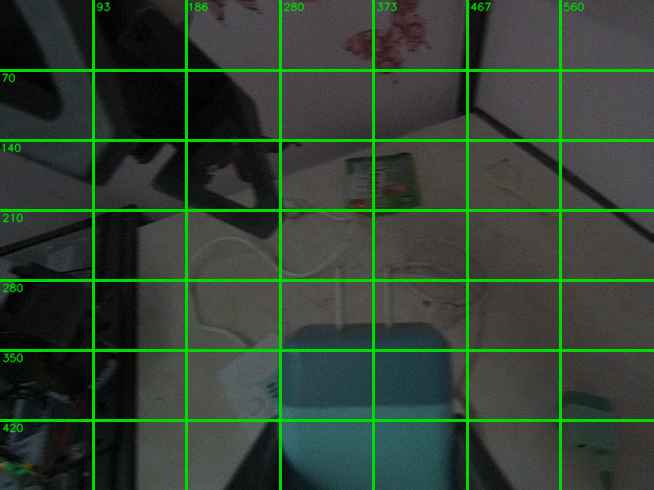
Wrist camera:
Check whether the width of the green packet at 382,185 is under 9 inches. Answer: Yes.
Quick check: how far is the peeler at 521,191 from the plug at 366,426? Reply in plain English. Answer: I get 23.1 inches.
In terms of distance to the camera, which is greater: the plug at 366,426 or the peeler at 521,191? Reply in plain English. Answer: The peeler, by depth.
